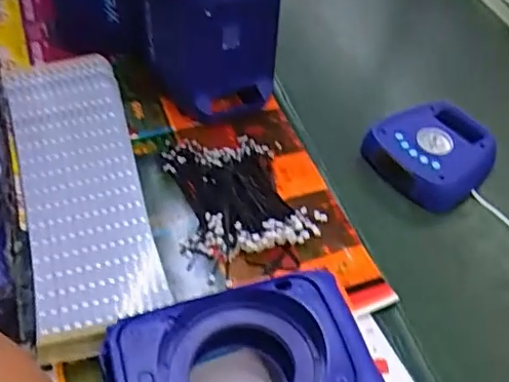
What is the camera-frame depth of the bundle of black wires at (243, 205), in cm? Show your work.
Edges: (180, 250), (327, 214)
Actual size across the line of sight ≈ 19.5 cm
Apparent size = √((327 - 180)² + (250 - 214)²) = 151 px
Focal length ≈ 600 px
Distance from the camera = focal length · actual size / apparent size = 600 · 19.5 / 151 = 77.5 cm
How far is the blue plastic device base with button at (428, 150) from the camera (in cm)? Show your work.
Edges: (385, 118), (479, 188)
Actual size across the line of sight ≈ 16.9 cm
Apparent size = √((479 - 385)² + (188 - 118)²) = 117 px
Distance from the camera = focal length · actual size / apparent size = 600 · 16.9 / 117 = 86.7 cm
